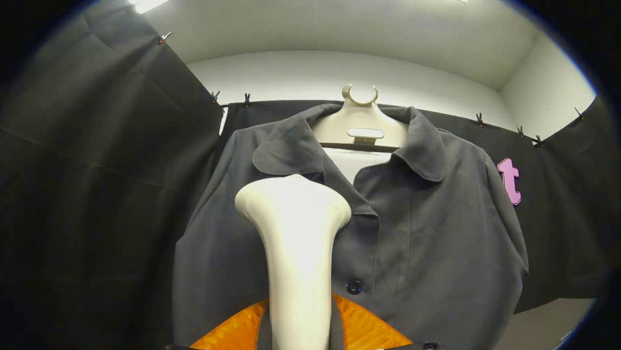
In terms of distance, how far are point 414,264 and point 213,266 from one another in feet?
0.733

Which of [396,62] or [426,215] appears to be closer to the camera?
[426,215]

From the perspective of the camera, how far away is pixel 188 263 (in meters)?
0.204

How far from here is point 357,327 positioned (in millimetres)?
85

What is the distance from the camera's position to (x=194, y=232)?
227mm

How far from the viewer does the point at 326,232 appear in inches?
5.44

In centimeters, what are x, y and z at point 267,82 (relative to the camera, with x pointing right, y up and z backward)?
(-44.3, 115.2, -216.6)

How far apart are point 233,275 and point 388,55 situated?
2.887m

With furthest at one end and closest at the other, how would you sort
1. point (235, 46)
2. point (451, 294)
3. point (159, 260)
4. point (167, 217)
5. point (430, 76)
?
point (235, 46) → point (430, 76) → point (167, 217) → point (159, 260) → point (451, 294)

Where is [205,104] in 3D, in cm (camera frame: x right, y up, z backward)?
(-59.1, 48.6, -112.8)

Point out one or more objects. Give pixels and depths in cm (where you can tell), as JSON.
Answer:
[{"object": "cream garment steamer", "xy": [296, 258], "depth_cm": 11.8}, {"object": "dark button", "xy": [354, 287], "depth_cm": 19.5}, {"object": "pale mannequin-style hanger", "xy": [361, 125]}, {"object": "dark grey collared shirt", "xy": [431, 238], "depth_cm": 21.4}]

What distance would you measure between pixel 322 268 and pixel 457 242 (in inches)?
7.47

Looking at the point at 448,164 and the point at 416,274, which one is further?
the point at 448,164

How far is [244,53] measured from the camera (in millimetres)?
2500

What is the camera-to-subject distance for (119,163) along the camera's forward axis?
1.738 feet

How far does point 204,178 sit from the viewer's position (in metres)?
1.110

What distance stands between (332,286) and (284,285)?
115mm

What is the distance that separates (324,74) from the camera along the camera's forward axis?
7.037 ft
